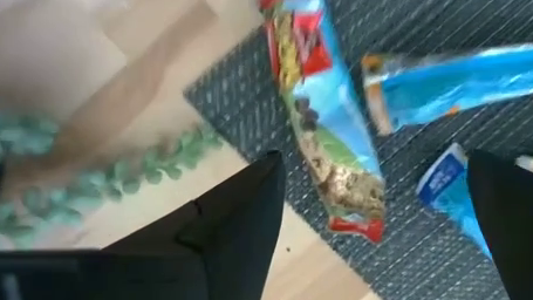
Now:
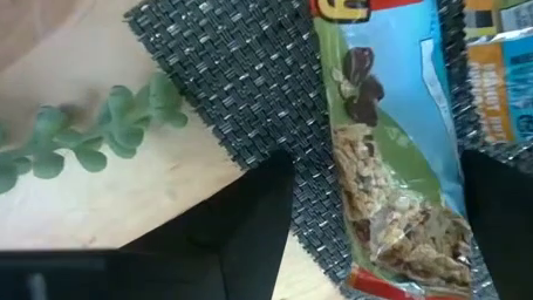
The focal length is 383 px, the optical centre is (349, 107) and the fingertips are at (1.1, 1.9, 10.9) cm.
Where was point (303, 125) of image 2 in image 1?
[285, 140]
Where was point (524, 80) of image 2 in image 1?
[392, 99]
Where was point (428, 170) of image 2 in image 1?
[349, 151]
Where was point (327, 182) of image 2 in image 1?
[303, 171]
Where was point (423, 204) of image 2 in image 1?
[352, 170]
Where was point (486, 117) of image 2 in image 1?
[379, 121]
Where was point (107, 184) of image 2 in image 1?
[181, 187]
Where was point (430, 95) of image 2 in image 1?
[346, 113]
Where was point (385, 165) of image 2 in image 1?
[325, 151]
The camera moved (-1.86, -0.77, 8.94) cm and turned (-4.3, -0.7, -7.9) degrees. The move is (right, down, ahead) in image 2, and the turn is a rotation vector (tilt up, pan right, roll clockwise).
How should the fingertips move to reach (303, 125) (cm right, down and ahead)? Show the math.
Same point in image 1: (285, 140)
Lens distortion: small
With the camera's turn undone = (285, 140) rotated by (4.3, 0.7, 7.9) degrees = (288, 102)
Parallax in y = 102 − 125 = -23 px
Pixels from centre = 102 − 107 = -5 px
Depth = (focal length × move down − pixels from centre × move ahead) / parallax = (383 × (-0.77) − (-5) × 8.94) / (-23) = (-294.91 − (-44.7)) / (-23) = -250.21 / (-23) = 10.9 cm
Right of the camera = (x − centre x) × depth / focal length = (303 − 349) × 10.9 / 383 = -1.3 cm
Down from the camera = (y − centre y) × depth / focal length = (125 − 107) × 10.9 / 383 = 0.5 cm
Offset = (right, down, depth) − fingertips = (-1.3, 0.5, 10.9) − (1.1, 1.9, 10.9) = (-2.4, -1.4, 0.0) cm
If I closed now, would that point be between the fingertips? maybe
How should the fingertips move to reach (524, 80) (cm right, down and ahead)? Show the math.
Same point in image 1: (392, 99)
Lens distortion: small
With the camera's turn undone = (392, 99) rotated by (4.3, 0.7, 7.9) degrees = (400, 77)
Parallax in x = 400 − 524 = -124 px
Pixels from centre = 400 − 349 = 51 px
Depth = (focal length × move right − pixels from centre × move ahead) / parallax = (383 × (-1.86) − 51 × 8.94) / (-124) = (-712.38 − 455.94) / (-124) = -1168.32 / (-124) = 9.4 cm
Right of the camera = (x − centre x) × depth / focal length = (524 − 349) × 9.4 / 383 = 4.3 cm
Down from the camera = (y − centre y) × depth / focal length = (80 − 107) × 9.4 / 383 = -0.7 cm
Offset = (right, down, depth) − fingertips = (4.3, -0.7, 9.4) − (1.1, 1.9, 10.9) = (3.2, -2.6, -1.5) cm
If I closed now, would that point be between the fingertips? no
